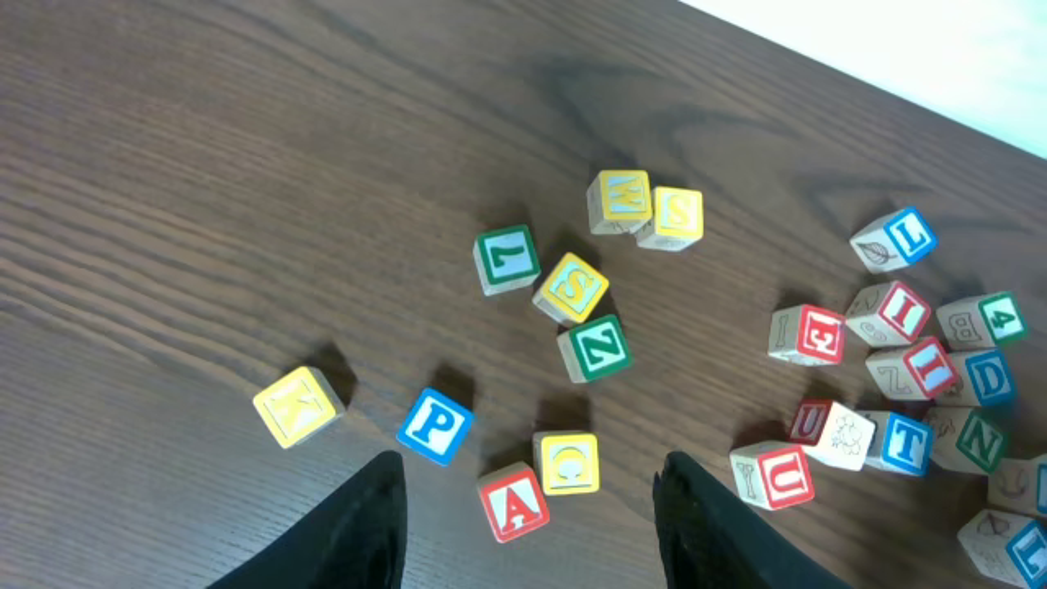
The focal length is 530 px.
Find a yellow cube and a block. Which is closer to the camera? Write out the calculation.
Yellow cube: at (576, 285), depth ≈ 29.7 cm
Block: at (300, 406), depth ≈ 26.2 cm
Compare the depths: 26.2 < 29.7
Answer: block
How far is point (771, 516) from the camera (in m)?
0.321
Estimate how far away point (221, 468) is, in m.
0.278
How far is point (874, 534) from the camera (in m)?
0.330
